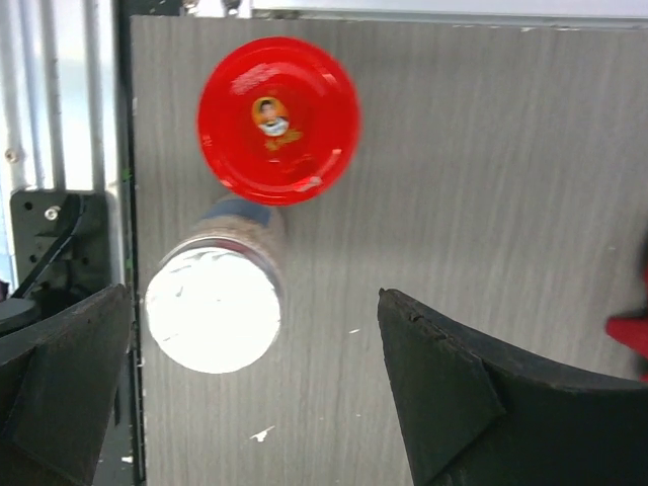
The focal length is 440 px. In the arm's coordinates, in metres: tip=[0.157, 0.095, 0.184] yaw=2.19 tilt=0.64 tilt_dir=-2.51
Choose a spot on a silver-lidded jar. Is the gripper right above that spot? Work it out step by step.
Silver-lidded jar: at (214, 296)
Spot straight below the gripper: (254, 276)
Error right in the image ≈ -0.017 m
Error up in the image ≈ -0.008 m
Image right, in the arm's axes = (cos(yaw), sin(yaw)) = (cos(2.19), sin(2.19)) = (-0.580, 0.814)
Image up, in the arm's axes = (-sin(yaw), cos(yaw)) = (-0.814, -0.580)
Move = error right × image right + error up × image up = -0.017 × (-0.580, 0.814) + (-0.008) × (-0.814, -0.580) = (0.016, -0.009) m
Goal = tip + move = (0.157, 0.095) + (0.016, -0.009) = (0.173, 0.086) m
Length of the move = √(0.016² + (-0.009)²) = 0.018 m
Lined up (within 0.02 m)? 0.018 < 0.02, so yes
